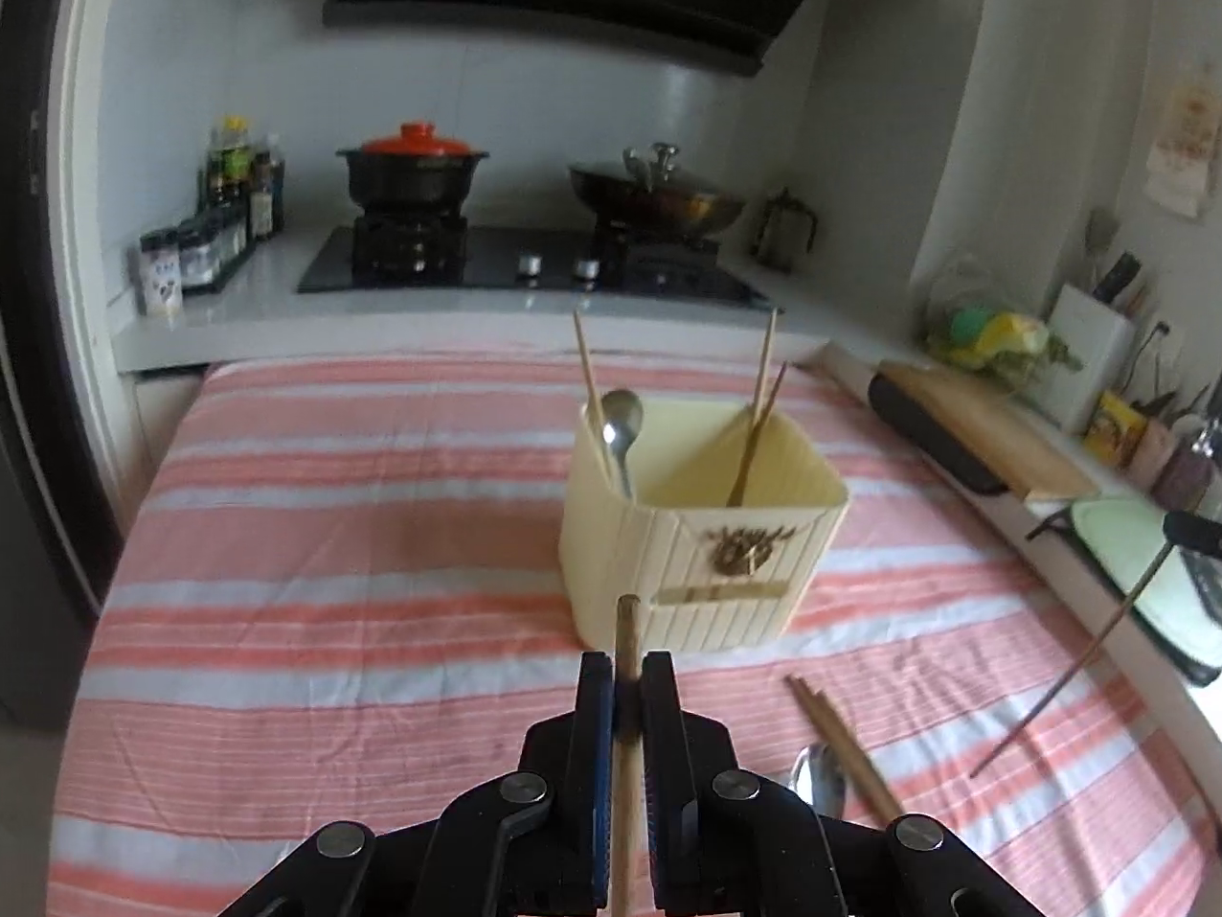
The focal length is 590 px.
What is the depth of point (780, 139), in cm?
113.4
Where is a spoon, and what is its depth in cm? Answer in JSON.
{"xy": [622, 410], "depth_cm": 38.4}
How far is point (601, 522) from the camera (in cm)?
32.7
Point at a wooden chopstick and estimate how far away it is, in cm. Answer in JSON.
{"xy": [819, 708], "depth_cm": 36.1}
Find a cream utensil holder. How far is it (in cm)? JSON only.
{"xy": [718, 579], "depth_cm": 34.4}
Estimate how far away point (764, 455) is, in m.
0.417
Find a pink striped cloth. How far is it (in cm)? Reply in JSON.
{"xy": [335, 627], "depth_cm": 34.1}
